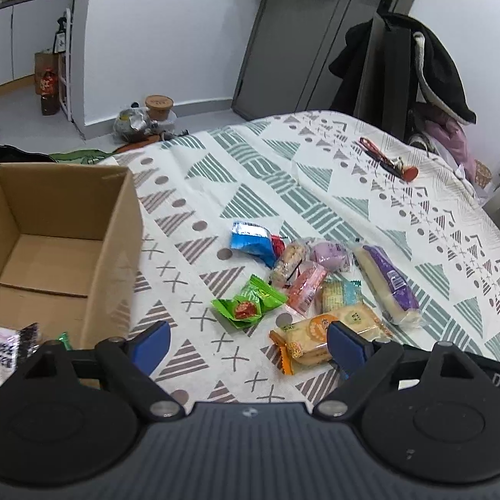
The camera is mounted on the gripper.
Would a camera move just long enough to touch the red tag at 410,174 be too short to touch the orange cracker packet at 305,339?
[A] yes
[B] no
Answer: B
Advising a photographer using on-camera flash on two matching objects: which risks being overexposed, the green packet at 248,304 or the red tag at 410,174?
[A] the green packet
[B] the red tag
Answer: A
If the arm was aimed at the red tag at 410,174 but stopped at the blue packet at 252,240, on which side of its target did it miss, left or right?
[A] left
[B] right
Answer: A
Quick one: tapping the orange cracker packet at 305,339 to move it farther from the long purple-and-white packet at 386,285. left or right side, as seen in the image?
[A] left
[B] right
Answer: B
